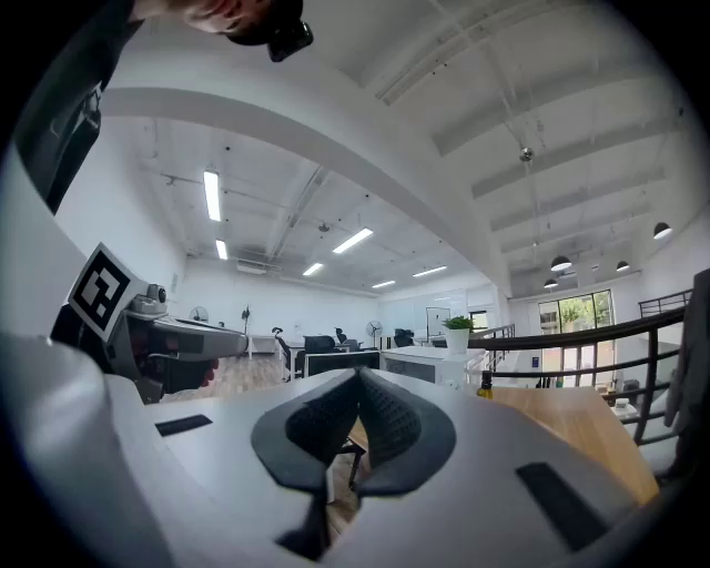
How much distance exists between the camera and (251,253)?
5.332 meters

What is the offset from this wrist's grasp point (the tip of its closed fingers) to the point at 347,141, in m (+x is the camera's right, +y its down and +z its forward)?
(-0.066, -1.032, 0.826)

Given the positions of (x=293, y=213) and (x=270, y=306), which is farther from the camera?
(x=270, y=306)

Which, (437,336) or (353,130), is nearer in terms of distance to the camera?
(353,130)

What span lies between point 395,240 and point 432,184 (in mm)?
3586

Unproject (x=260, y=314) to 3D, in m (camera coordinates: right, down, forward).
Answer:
(-3.660, 1.069, 5.694)

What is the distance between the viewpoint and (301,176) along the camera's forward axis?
266.0cm

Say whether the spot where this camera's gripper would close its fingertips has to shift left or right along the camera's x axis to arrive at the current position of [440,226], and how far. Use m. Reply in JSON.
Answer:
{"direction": "right", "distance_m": 0.951}

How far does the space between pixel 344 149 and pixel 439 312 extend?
584.0 centimetres

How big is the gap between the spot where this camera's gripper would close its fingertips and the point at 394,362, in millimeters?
785

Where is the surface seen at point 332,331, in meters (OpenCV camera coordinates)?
(-1.124, 1.941, 7.002)

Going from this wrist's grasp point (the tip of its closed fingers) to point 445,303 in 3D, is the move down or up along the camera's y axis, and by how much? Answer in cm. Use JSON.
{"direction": "down", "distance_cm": 63.3}

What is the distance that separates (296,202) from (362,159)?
2727 mm

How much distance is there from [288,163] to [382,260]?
4.957 m

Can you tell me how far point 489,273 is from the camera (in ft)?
11.099

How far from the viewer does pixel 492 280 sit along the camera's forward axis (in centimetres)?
383.6

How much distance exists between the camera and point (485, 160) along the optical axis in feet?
7.254

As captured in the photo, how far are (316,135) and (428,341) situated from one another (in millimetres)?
5833

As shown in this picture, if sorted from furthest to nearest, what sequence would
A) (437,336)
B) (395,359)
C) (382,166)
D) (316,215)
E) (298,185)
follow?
(437,336) > (316,215) > (298,185) > (382,166) > (395,359)

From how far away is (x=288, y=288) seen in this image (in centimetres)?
644.6

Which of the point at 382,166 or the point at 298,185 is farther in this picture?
the point at 298,185

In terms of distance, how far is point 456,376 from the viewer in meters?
0.500

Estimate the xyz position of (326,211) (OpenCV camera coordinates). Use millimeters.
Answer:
(-782, -1830, 3890)

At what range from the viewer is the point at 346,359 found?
0.730 metres

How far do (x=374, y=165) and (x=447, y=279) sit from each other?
6231 mm

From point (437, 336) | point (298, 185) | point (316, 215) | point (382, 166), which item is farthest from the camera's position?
point (437, 336)

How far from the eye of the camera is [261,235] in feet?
14.539
